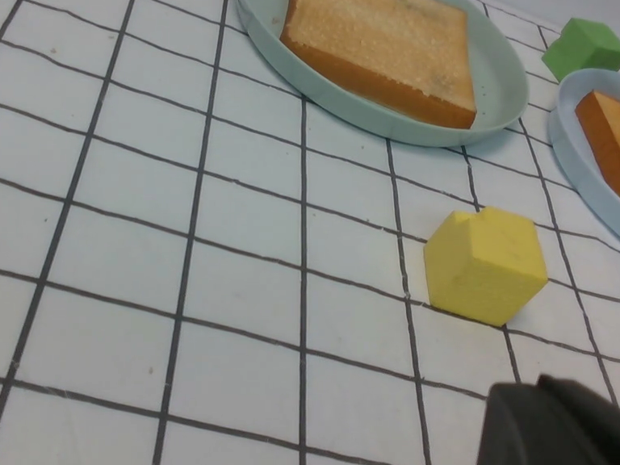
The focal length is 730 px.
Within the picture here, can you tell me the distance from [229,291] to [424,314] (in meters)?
0.094

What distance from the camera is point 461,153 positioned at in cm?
44.9

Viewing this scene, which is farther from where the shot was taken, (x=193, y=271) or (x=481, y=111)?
(x=481, y=111)

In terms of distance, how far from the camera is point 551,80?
556 mm

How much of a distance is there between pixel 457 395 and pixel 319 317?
0.065 meters

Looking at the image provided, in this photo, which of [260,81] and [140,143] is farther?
[260,81]

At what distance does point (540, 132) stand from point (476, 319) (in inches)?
8.61

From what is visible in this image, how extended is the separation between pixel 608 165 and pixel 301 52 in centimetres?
20.5

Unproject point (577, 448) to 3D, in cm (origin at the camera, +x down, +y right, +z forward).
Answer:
(2.8, 3.4, 9.7)

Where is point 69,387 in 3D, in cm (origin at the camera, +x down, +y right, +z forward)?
(5.0, -7.7, 22.8)

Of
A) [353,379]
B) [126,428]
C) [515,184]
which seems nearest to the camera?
[126,428]

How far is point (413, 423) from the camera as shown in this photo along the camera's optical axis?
0.282 meters

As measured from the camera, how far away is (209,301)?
0.280 m

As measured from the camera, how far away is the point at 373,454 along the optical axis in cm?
26.3

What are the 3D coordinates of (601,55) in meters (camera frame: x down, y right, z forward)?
(-0.122, 0.200, 0.528)

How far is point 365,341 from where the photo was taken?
30.2cm

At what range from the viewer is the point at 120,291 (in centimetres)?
26.4

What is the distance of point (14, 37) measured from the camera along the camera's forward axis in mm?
344

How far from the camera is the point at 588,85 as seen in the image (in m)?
0.533

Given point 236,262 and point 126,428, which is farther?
point 236,262

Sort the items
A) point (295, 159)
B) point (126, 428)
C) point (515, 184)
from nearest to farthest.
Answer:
point (126, 428) < point (295, 159) < point (515, 184)

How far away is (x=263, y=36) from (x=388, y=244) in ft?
0.481

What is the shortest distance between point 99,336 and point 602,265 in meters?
0.300
